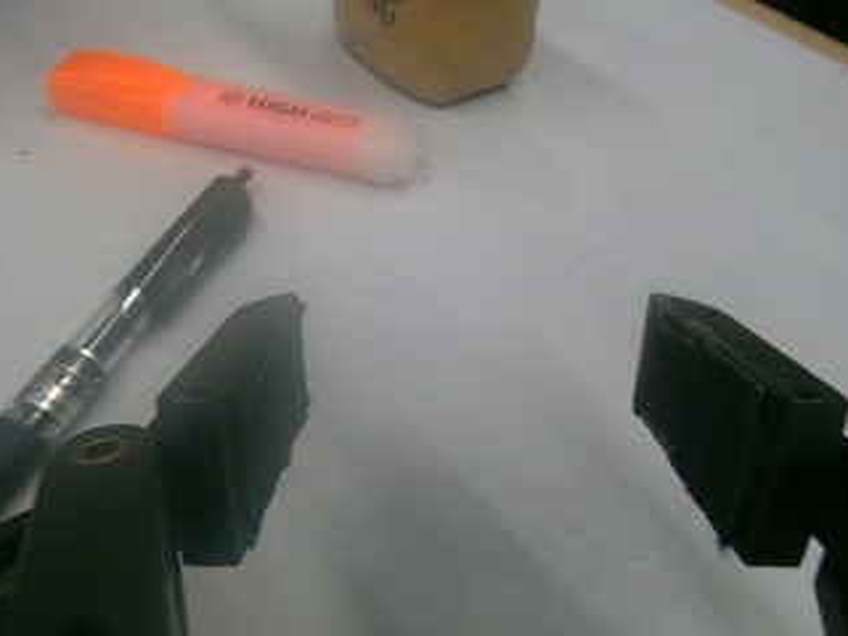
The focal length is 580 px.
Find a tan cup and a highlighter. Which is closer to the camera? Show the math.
Tan cup: at (443, 46), depth ≈ 20.7 cm
Highlighter: at (109, 86), depth ≈ 18.1 cm
Compare the depths: 18.1 < 20.7
Answer: highlighter
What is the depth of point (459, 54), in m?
0.209
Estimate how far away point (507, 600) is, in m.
0.117
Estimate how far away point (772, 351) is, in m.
0.078
